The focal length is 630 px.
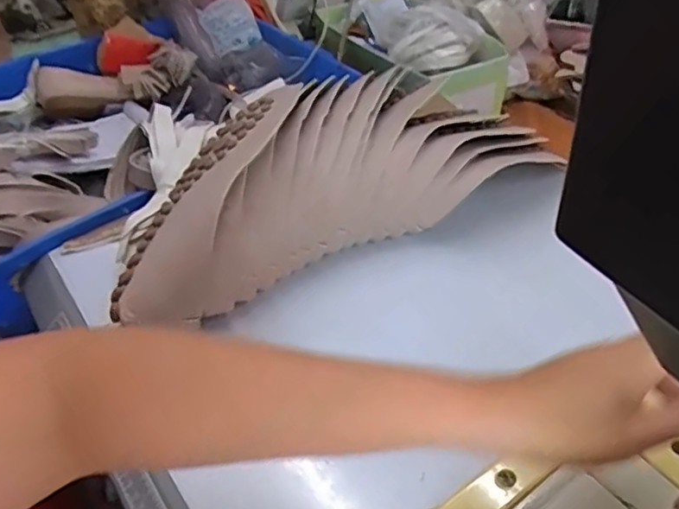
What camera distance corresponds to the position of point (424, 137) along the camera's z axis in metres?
0.572

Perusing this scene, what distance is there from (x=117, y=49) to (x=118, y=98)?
0.362 feet

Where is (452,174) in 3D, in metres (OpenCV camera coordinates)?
(0.102, -0.073, 0.575)

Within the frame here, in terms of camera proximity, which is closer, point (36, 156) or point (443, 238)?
point (443, 238)

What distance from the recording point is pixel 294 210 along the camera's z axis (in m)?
0.532

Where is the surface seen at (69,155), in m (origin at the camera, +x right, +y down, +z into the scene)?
(-0.339, -0.124, 0.793)

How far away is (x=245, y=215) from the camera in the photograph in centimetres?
51.1

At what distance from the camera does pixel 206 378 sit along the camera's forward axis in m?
0.281

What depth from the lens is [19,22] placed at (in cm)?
100.0

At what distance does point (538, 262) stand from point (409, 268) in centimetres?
12.2

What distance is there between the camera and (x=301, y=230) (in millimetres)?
528

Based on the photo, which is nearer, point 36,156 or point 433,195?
point 433,195

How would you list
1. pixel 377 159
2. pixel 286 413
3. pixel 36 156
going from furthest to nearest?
1. pixel 36 156
2. pixel 377 159
3. pixel 286 413

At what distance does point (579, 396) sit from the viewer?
0.952ft

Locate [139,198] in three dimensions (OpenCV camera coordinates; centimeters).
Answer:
(-19.8, -5.6, 62.7)

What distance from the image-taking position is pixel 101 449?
29.8cm

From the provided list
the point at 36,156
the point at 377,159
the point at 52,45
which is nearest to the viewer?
the point at 377,159

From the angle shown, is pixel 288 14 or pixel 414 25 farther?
pixel 288 14

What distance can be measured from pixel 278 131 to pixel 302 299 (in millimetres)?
150

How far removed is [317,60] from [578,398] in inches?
29.50

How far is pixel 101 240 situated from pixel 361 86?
0.965ft

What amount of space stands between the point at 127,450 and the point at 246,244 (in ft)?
0.758

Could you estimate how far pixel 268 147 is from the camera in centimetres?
52.5
